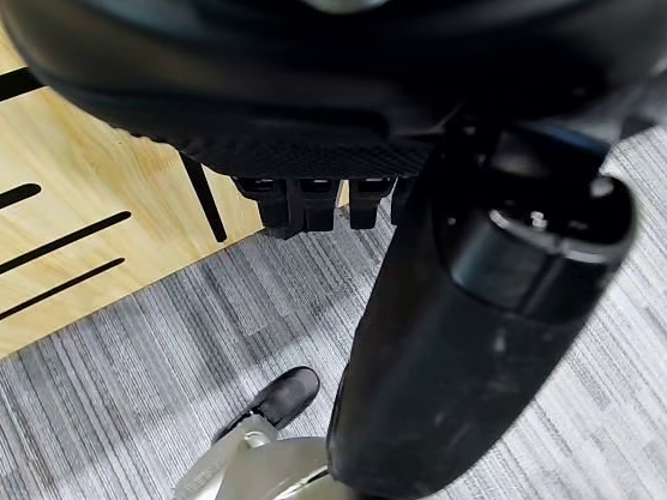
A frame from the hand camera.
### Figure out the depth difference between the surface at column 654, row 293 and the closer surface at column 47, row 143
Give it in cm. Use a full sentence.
The front-to-back separation from the surface at column 47, row 143 back to the surface at column 654, row 293 is 46.4 cm.

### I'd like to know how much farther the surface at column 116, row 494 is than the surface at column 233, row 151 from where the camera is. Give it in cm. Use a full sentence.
Relative to the camera, the surface at column 116, row 494 is deeper than the surface at column 233, row 151 by 46.5 cm.

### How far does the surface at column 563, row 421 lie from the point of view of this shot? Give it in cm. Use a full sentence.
The photo places the surface at column 563, row 421 at a depth of 62.7 cm.

